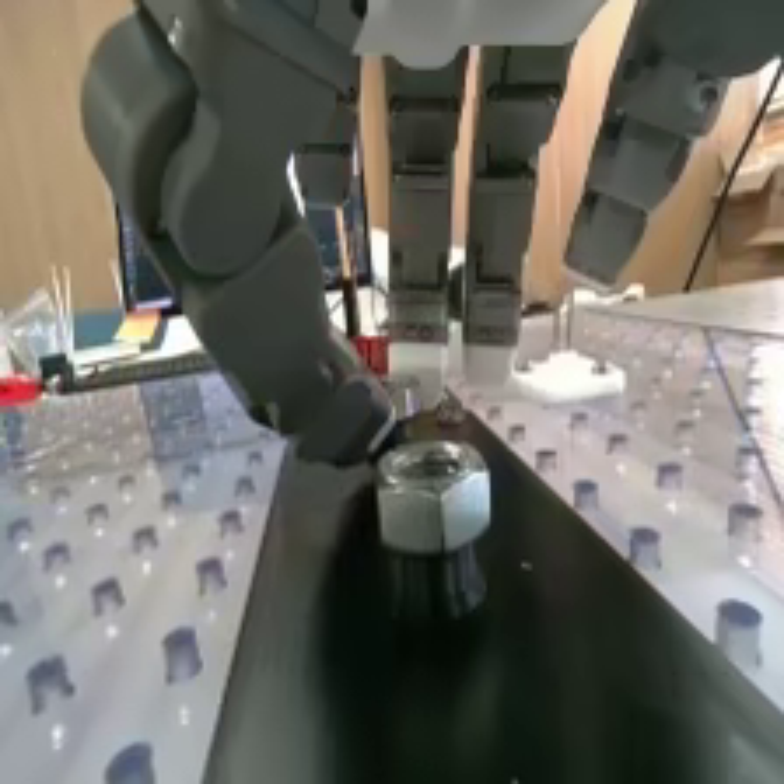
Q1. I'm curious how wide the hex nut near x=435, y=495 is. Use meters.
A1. 0.018 m

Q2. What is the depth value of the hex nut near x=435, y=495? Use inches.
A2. 2.9 in

